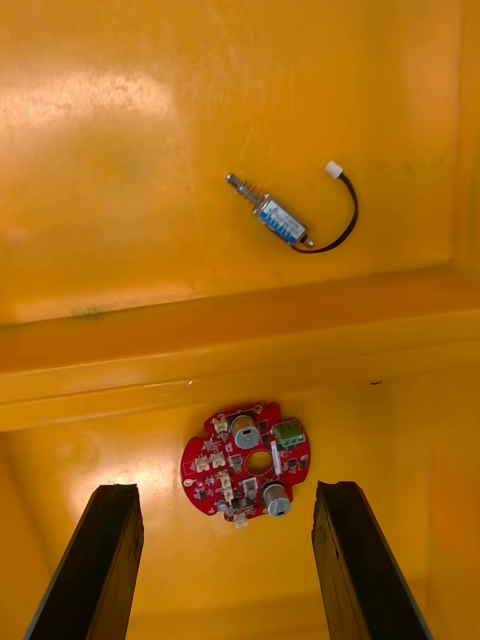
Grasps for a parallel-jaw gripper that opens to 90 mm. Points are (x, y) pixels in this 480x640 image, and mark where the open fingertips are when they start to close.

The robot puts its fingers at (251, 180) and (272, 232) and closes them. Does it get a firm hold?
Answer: No

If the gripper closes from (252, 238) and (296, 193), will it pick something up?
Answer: Yes

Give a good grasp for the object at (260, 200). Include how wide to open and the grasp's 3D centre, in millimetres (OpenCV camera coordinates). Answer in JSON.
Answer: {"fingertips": [[243, 233], [284, 181]], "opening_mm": 36, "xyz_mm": [19, -58, 224]}

